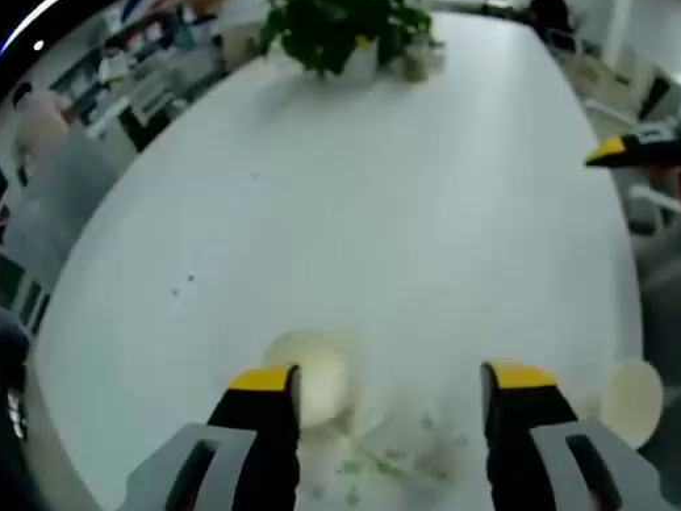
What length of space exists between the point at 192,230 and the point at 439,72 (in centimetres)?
65.6

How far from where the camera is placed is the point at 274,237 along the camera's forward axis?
363mm

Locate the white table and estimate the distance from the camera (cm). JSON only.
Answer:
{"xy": [395, 187], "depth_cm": 36.7}

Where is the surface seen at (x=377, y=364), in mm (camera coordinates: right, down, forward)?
(33, 104, 251)

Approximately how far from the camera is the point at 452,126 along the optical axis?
1.389 ft

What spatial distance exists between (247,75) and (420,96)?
690 mm

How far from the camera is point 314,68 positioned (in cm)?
53.0

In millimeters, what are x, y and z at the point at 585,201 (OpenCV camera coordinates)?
(353, -77, 286)

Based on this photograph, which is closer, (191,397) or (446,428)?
(446,428)

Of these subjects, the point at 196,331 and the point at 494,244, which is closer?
the point at 494,244

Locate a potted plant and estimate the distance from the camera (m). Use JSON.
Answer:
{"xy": [343, 22], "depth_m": 0.403}

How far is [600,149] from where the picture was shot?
0.519ft

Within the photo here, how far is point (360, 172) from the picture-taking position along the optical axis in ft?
1.300

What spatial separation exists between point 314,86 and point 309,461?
0.746 metres

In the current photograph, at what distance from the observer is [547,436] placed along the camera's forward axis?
0.144 feet

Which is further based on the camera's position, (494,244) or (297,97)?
(297,97)

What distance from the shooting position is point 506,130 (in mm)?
395

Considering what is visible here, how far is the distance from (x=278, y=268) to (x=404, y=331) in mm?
166

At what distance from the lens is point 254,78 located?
787 millimetres

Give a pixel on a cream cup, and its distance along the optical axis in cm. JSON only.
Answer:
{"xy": [309, 364], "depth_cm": 18.4}
